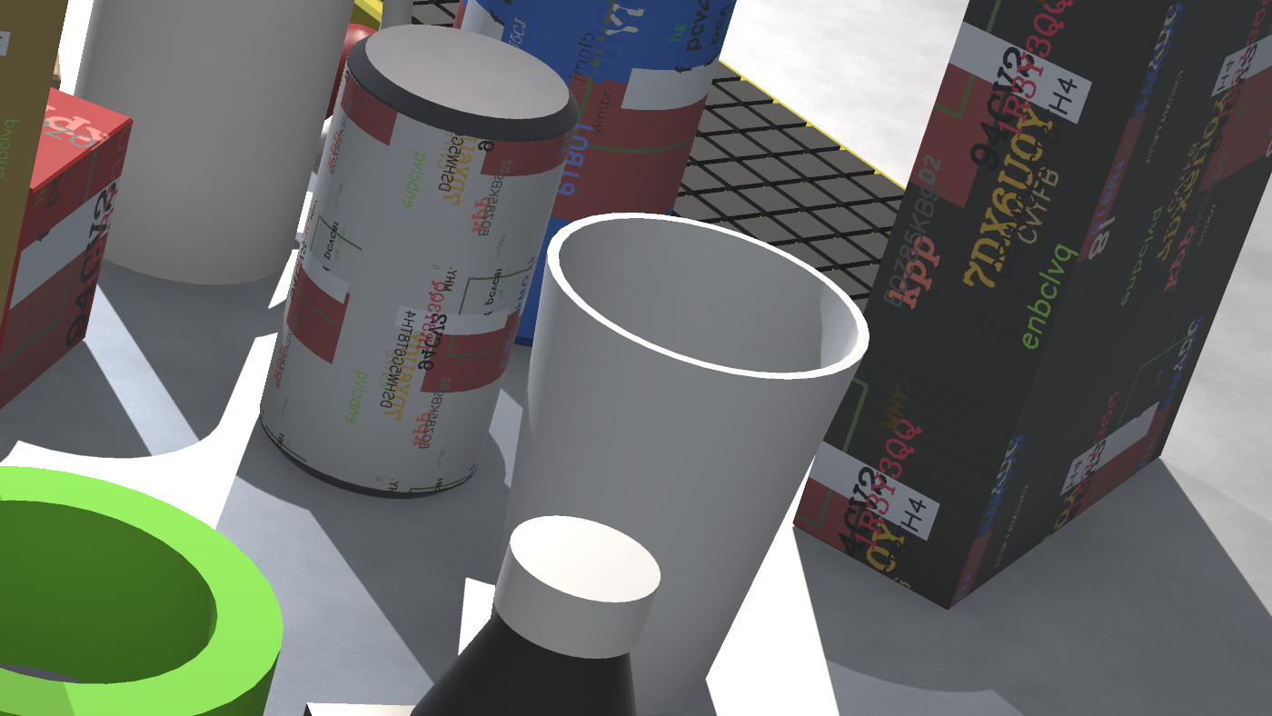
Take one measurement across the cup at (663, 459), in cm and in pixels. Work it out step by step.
Actual span ≈ 7.5 cm
Opposite edges: (525, 392), (783, 518)
Span in pixels = √((783 - 525)² + (518 - 392)²) = 287 px
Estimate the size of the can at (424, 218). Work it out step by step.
Actual span ≈ 13.4 cm
Opposite edges: (347, 490), (478, 33)
Span in pixels = √((478 - 347)² + (490 - 33)²) = 475 px
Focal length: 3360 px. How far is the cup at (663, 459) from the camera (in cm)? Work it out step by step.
Depth = focal length × actual span / span in pixels = 3360 × 7.5 / 287 = 87.8 cm
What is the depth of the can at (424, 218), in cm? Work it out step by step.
Depth = focal length × actual span / span in pixels = 3360 × 13.4 / 475 = 94.8 cm
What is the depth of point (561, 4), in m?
1.009
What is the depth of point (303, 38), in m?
1.014
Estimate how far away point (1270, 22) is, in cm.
99.1
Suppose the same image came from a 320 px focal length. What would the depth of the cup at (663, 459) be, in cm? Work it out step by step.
Depth = focal length × actual span / span in pixels = 320 × 7.5 / 287 = 8.4 cm
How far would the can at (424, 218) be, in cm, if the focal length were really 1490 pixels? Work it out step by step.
Depth = focal length × actual span / span in pixels = 1490 × 13.4 / 475 = 42.0 cm
